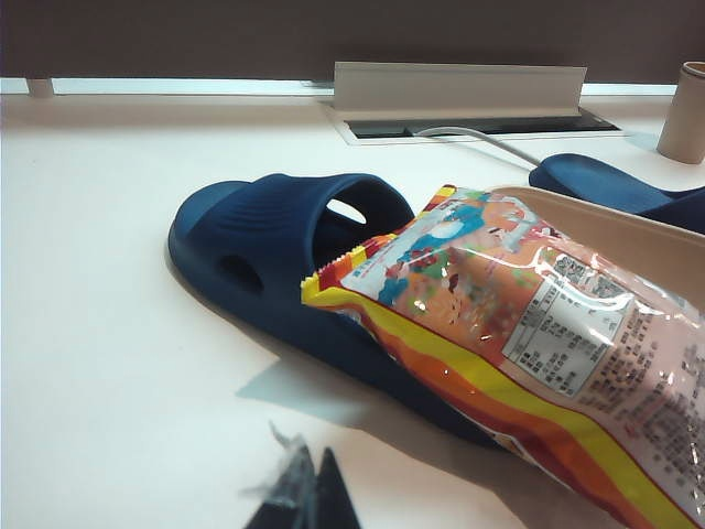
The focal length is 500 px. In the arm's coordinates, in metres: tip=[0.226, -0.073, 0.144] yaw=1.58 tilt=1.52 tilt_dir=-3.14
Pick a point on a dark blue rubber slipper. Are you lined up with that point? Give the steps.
Dark blue rubber slipper: pixel (275, 260)
Where the gripper would land if lowered vertically: below the image
Gap right in the image ≈ -0.034 m
Gap up in the image ≈ 0.166 m
Image right, in the arm's axes = (cos(yaw), sin(yaw)) = (cos(1.58), sin(1.58)) = (-0.009, 1.000)
Image up, in the arm's axes = (-sin(yaw), cos(yaw)) = (-1.000, -0.009)
Move = gap right × image right + gap up × image up = -0.034 × (-0.009, 1.000) + 0.166 × (-1.000, -0.009) = (-0.166, -0.035) m
Goal = tip + move = (0.226, -0.073) + (-0.166, -0.035) = (0.060, -0.108) m
Length of the move = √((-0.166)² + (-0.035)²) = 0.170 m
Lined up (within 0.02 m)? 0.170 ≥ 0.02, so no
